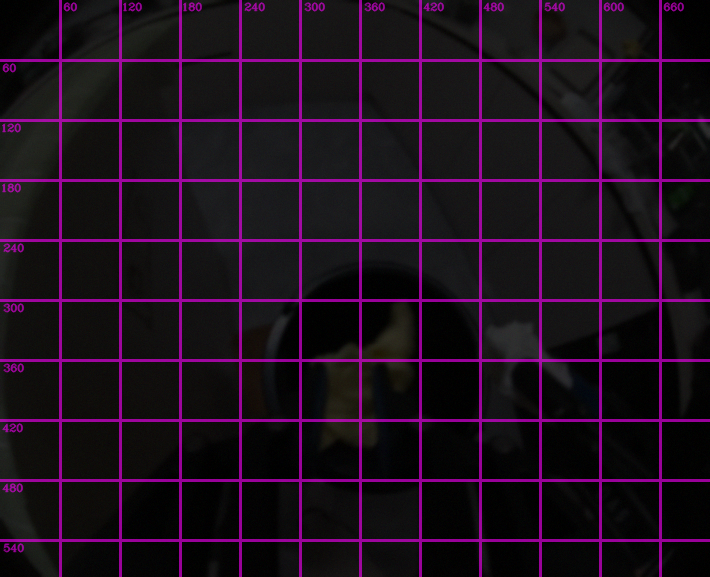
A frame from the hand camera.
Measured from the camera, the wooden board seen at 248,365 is 0.454m away.
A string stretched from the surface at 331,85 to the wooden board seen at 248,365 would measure 1.736m.
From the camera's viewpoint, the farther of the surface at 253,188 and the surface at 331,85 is the surface at 331,85.
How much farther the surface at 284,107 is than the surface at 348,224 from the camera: 0.212m.
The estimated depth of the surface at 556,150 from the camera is 0.552m.
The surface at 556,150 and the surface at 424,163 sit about 0.775m from each other.
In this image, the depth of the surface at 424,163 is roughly 1.242m.
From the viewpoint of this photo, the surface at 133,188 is 0.242m away.
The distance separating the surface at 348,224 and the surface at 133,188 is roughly 0.951m.
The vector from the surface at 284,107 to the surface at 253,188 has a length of 0.748m.
